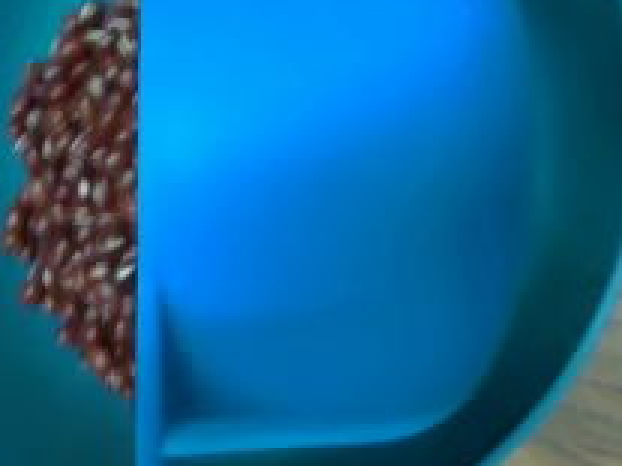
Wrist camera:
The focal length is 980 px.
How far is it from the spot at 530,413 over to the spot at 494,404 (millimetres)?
about 14 millimetres
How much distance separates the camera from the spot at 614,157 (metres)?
about 0.179 metres
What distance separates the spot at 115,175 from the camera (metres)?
about 0.238 metres
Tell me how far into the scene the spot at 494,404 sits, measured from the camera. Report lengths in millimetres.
about 188 millimetres
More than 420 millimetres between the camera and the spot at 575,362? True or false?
false
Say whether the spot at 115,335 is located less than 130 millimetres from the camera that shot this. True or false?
false
